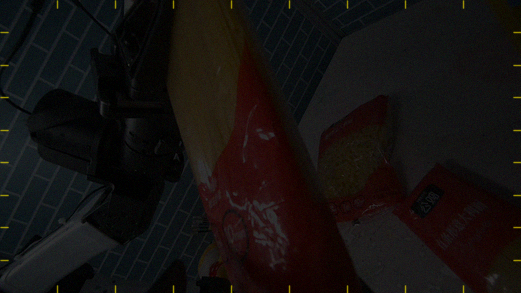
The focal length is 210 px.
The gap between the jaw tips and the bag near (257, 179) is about 1.8 inches.
